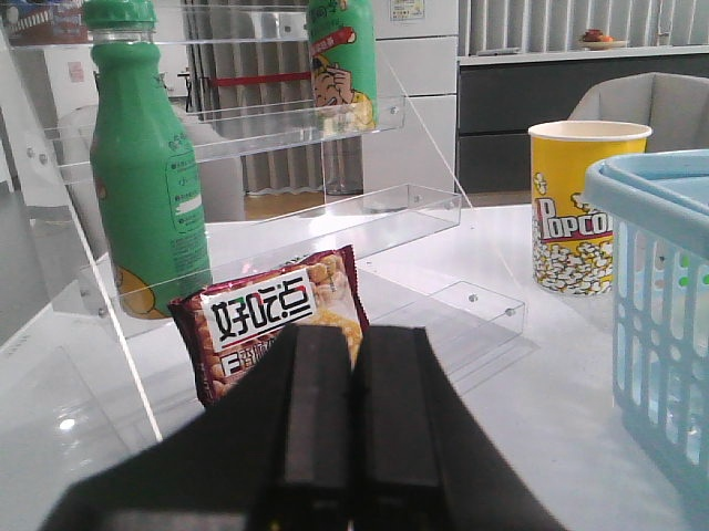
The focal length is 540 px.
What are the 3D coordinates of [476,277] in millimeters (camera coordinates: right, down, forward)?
(150, 45, 671)

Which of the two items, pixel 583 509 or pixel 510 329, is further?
pixel 510 329

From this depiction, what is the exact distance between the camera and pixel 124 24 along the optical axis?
0.33 m

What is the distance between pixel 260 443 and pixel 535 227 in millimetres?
587

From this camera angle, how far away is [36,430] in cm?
43.1

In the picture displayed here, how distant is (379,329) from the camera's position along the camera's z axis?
0.11 meters

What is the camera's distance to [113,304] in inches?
14.52

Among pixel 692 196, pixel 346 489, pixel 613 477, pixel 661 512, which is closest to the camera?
pixel 346 489

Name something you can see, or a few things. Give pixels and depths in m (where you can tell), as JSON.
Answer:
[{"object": "clear acrylic shelf", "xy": [256, 133]}, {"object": "basket wall", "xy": [665, 311], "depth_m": 0.325}]

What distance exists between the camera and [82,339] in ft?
1.88

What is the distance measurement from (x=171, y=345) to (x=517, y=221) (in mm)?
560

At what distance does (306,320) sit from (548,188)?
32.5 cm

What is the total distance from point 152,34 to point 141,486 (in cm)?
34.1

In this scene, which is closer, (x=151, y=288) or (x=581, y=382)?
(x=151, y=288)

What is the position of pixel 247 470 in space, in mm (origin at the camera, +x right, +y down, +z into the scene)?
(-13, 28, 67)

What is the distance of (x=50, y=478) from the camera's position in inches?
15.03

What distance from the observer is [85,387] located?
487mm

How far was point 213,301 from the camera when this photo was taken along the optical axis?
0.35 metres
